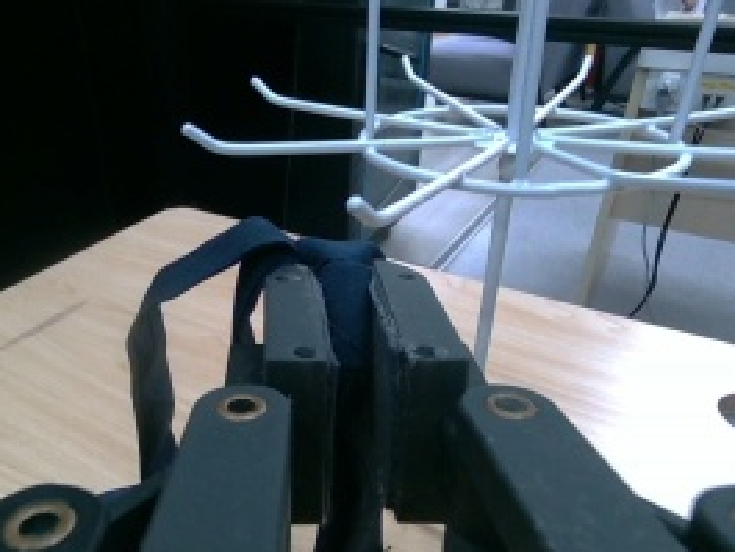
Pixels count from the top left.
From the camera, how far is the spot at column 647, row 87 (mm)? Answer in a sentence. The spot at column 647, row 87 has a depth from the camera of 1350 mm.
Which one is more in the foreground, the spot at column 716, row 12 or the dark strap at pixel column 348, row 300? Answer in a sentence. Depth-wise, of the spot at column 716, row 12 and the dark strap at pixel column 348, row 300, the nearer is the dark strap at pixel column 348, row 300.
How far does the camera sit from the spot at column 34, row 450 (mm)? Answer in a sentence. The spot at column 34, row 450 has a depth from the camera of 330 mm.
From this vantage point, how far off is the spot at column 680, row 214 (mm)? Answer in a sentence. The spot at column 680, row 214 has a depth from the camera of 1451 mm.
